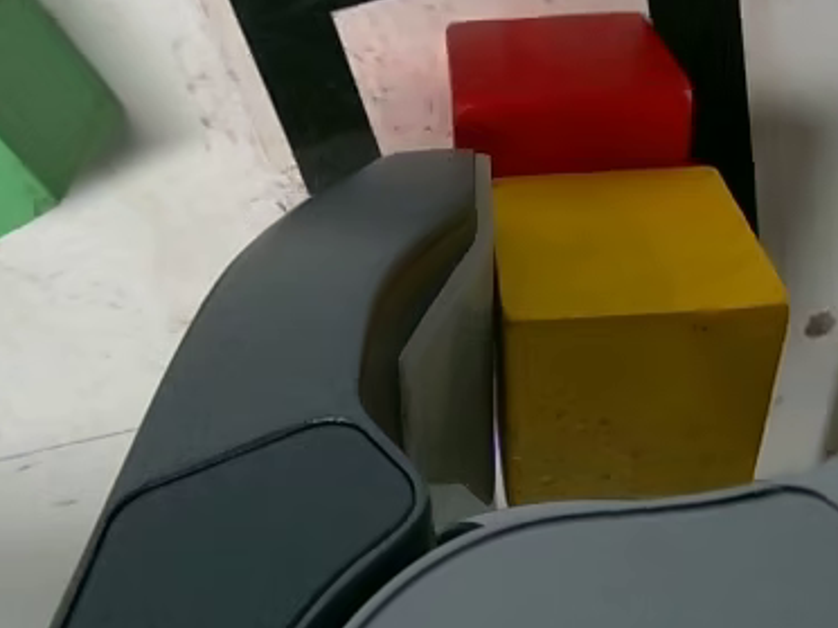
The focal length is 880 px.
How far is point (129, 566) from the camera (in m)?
0.066
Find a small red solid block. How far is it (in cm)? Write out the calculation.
Pixel: (564, 91)
Opposite edges: (454, 101), (691, 87)
Size in the image = √((691 − 454)² + (101 − 87)²) = 237 px
True size ≈ 3.9 cm
Distance from the camera = focal length × true size / size in the image = 880 × 3.9 / 237 = 14.5 cm
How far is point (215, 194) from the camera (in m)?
0.192
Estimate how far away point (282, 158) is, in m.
0.188
